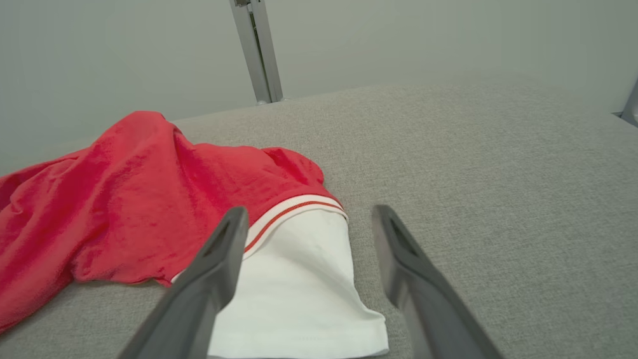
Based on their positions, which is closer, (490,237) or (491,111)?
(490,237)

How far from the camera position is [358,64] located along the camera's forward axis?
0.804 meters

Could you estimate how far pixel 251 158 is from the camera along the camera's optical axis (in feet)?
0.915

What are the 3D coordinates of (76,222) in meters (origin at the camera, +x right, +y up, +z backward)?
(-0.203, -0.036, -0.246)

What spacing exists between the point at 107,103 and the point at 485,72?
2.873ft

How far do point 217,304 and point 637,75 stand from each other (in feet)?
3.924

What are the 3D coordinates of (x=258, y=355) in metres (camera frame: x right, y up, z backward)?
(-0.036, -0.108, -0.185)

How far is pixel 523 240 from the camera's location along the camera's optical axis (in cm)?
23.3

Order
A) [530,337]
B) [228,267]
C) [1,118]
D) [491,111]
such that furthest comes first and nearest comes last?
[1,118], [491,111], [530,337], [228,267]

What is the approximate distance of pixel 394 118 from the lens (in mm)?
388

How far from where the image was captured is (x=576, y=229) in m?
0.236

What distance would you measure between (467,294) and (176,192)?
9.04 inches

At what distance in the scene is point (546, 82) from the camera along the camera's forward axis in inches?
17.96

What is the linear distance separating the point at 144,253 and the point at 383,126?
0.918 feet

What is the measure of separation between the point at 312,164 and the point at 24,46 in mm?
871

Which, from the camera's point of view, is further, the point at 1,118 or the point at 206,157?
the point at 1,118

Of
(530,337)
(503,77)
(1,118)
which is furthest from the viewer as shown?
(1,118)

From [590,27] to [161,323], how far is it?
3.475ft

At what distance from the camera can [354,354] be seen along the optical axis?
183 millimetres

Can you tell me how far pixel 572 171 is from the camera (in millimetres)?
285

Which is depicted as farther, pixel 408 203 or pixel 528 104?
pixel 528 104

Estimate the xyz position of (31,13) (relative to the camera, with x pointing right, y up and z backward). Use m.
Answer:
(-0.658, 0.385, -0.659)

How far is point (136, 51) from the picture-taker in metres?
0.737
